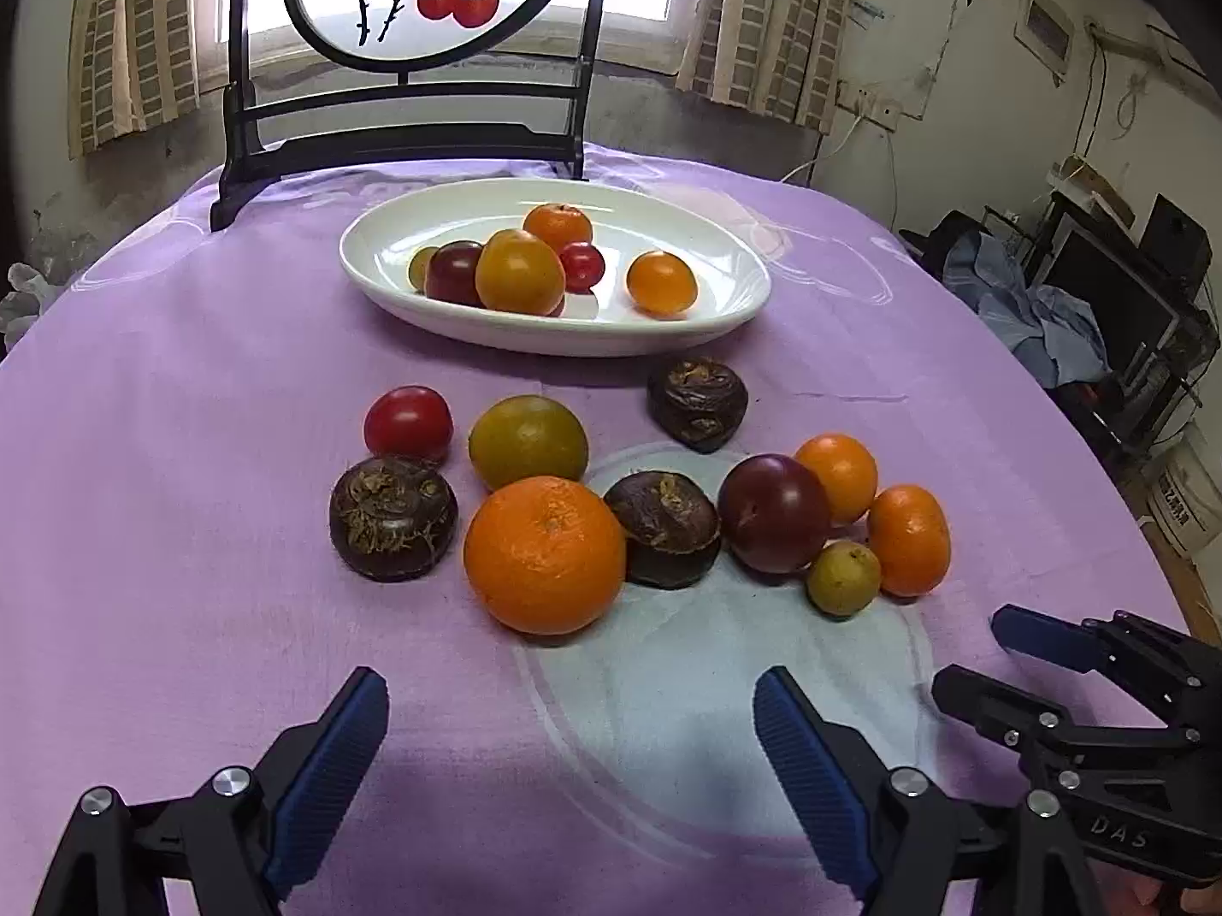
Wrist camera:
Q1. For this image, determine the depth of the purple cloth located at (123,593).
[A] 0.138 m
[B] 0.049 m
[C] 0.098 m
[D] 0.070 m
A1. A

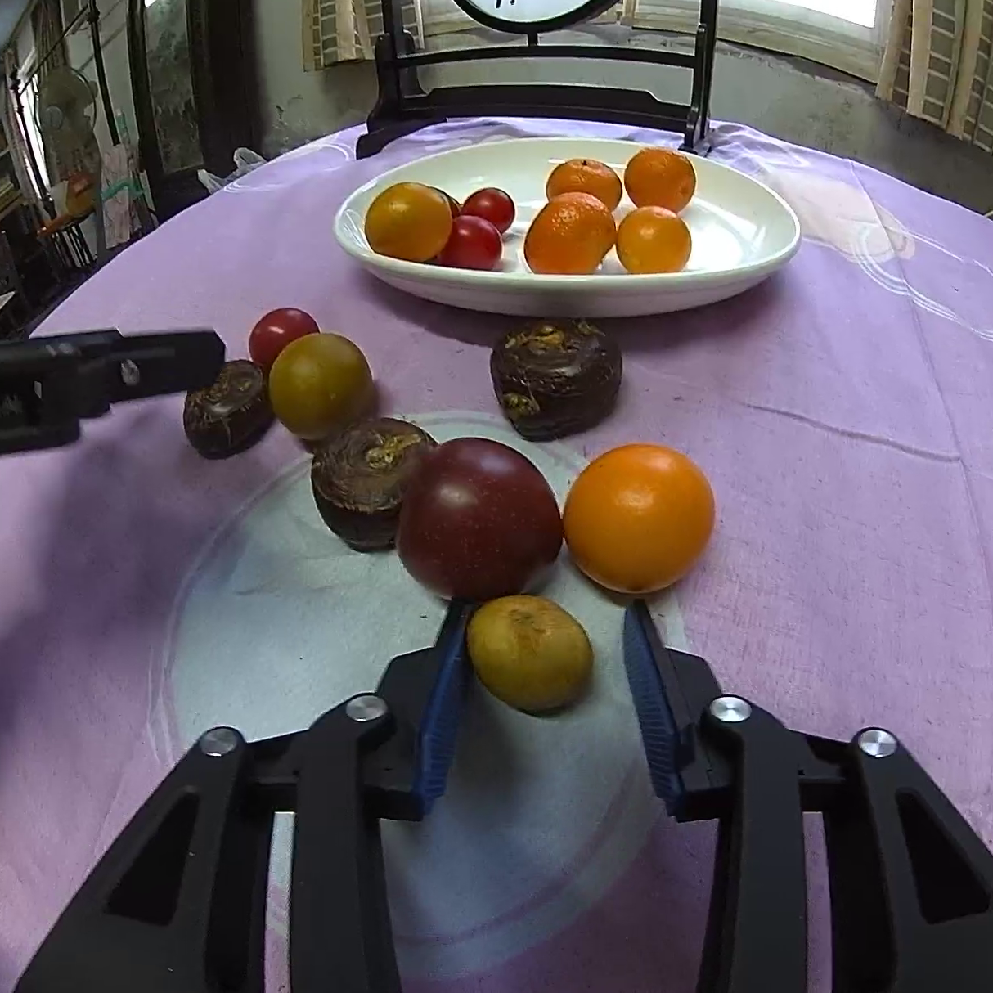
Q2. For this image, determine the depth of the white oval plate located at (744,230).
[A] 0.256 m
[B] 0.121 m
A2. A

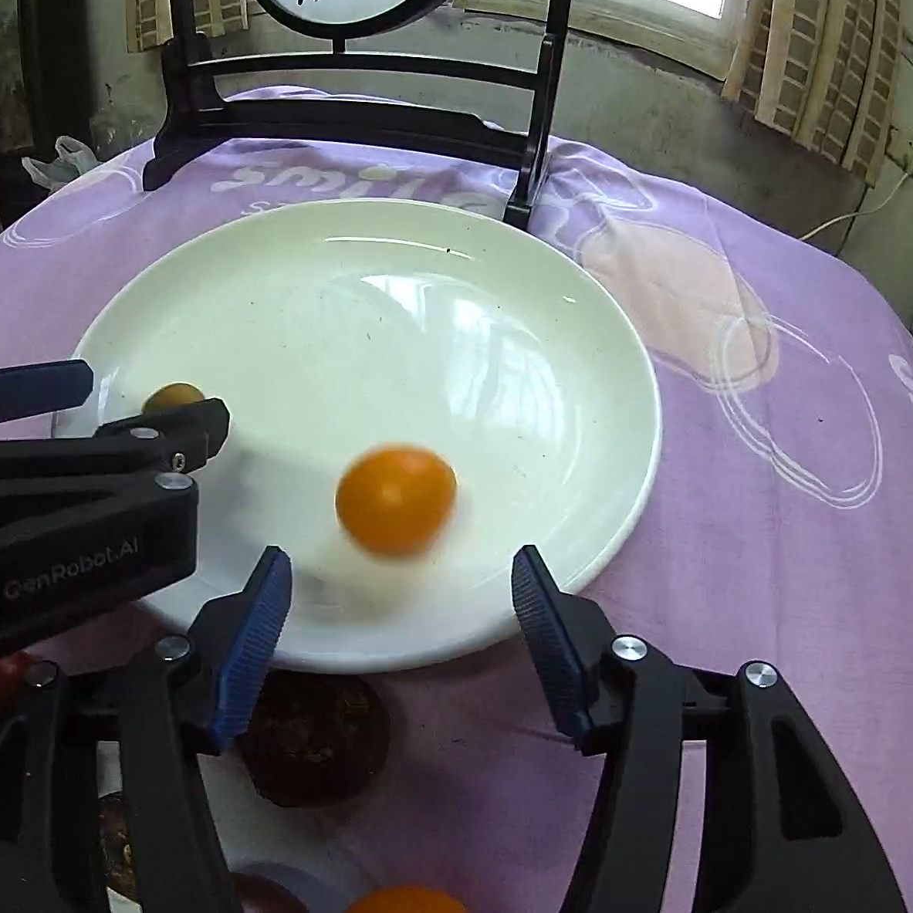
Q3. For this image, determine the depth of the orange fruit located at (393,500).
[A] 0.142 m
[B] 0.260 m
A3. A

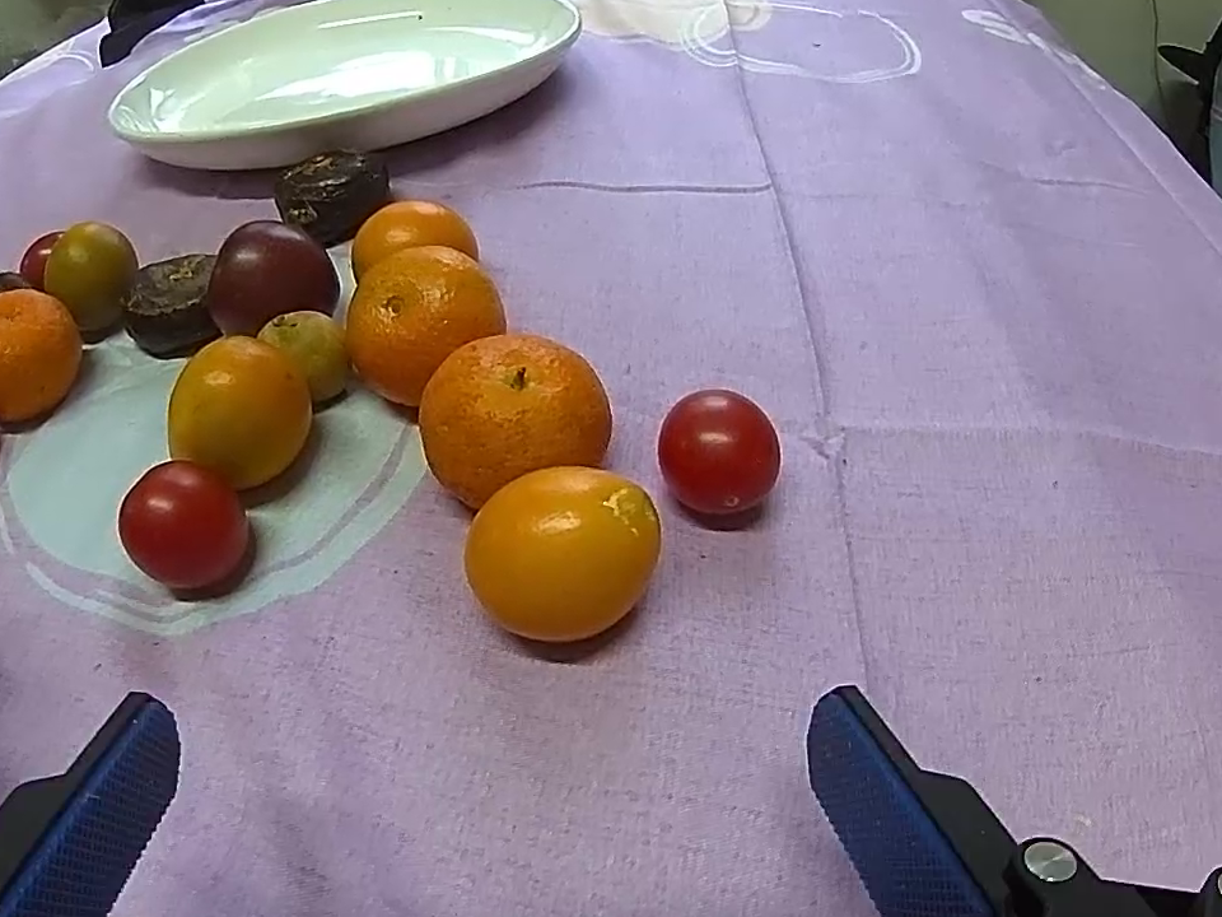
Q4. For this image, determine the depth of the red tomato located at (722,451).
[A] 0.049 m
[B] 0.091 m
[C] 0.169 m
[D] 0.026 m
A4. C

